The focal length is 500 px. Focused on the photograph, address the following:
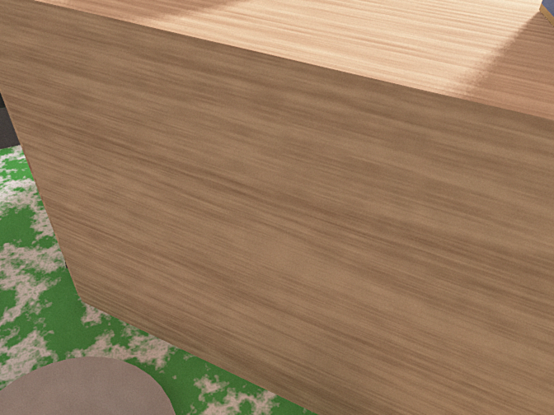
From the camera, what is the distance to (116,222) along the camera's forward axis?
0.366 meters

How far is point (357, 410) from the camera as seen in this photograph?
36.9 cm

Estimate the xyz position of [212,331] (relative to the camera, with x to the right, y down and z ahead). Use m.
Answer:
(-0.051, 0.099, 0.398)

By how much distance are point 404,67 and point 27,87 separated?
0.237 metres

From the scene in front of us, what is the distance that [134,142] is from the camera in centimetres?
30.2

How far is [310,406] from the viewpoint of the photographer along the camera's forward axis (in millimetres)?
397

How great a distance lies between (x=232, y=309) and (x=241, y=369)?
0.077 meters

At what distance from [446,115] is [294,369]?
9.46 inches

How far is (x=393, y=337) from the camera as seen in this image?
0.984ft

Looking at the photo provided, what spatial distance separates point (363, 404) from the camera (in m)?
0.360

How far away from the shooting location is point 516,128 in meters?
0.193

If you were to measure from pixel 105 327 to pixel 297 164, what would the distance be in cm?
29.5

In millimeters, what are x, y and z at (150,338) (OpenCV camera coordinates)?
(-114, 118, 450)

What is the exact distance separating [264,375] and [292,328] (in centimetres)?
8.2

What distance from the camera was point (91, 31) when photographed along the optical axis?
0.264 m

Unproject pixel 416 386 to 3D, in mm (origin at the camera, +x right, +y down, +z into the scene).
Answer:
(89, 114, 319)

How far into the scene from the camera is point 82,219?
386 millimetres
